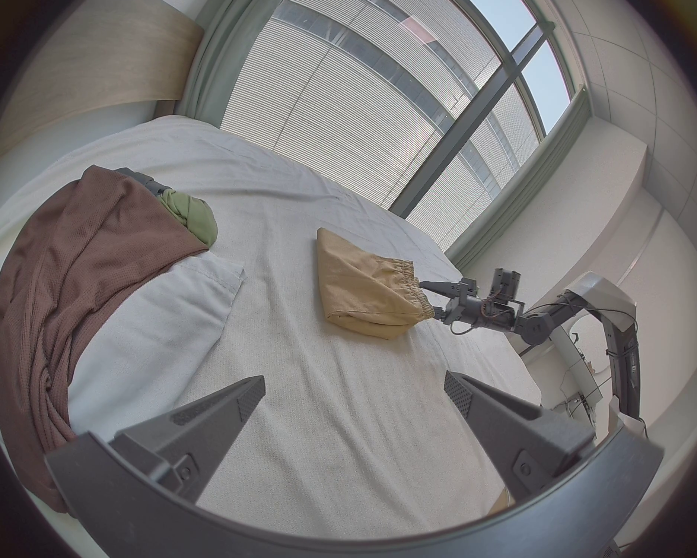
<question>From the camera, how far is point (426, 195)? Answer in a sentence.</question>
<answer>The estimated depth of point (426, 195) from the camera is 1366 millimeters.</answer>
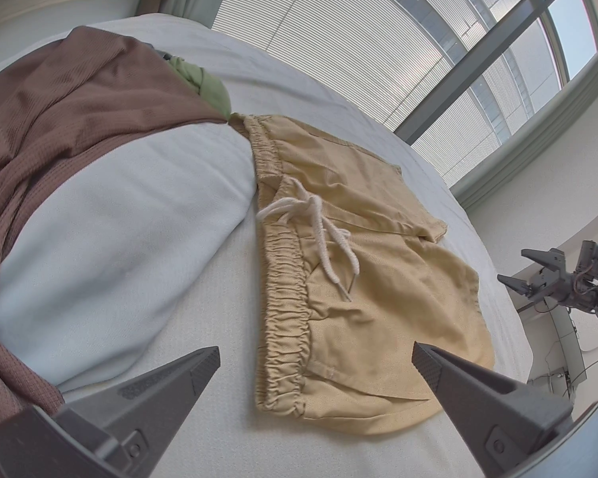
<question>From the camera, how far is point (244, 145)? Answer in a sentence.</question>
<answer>The estimated depth of point (244, 145) from the camera is 192 millimeters.</answer>
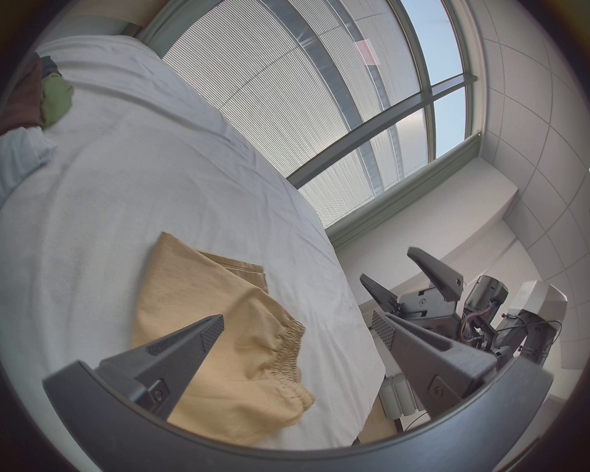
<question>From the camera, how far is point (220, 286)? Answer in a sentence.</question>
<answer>The estimated depth of point (220, 286) from the camera is 207 millimeters.</answer>
